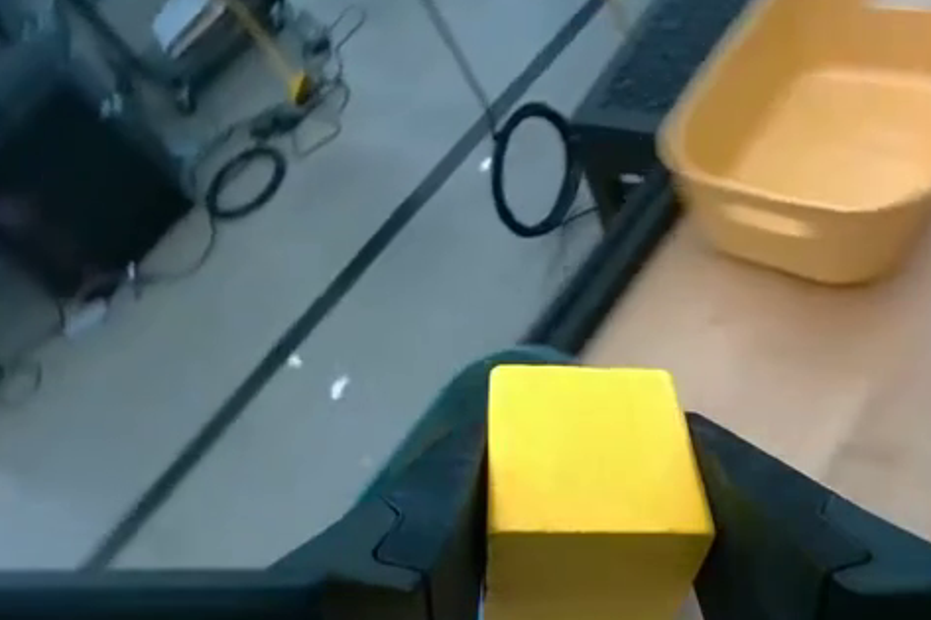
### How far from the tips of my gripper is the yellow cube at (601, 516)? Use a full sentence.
The gap between the jaw tips and the yellow cube at (601, 516) is about 2.5 cm.

